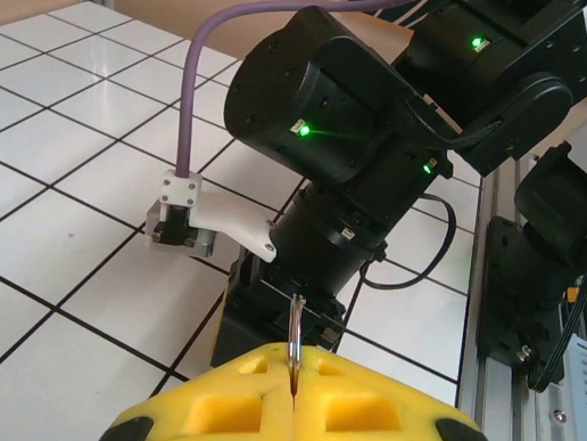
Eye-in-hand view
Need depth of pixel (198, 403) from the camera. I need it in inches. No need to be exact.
Looks like 3 in.
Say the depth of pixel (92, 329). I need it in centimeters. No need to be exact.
33 cm.
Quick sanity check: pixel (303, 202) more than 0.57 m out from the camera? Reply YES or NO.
NO.
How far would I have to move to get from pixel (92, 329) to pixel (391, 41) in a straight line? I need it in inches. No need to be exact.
It comes to 23 in.
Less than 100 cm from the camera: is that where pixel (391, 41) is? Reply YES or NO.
YES.
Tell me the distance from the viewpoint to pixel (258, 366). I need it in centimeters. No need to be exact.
That's 8 cm.
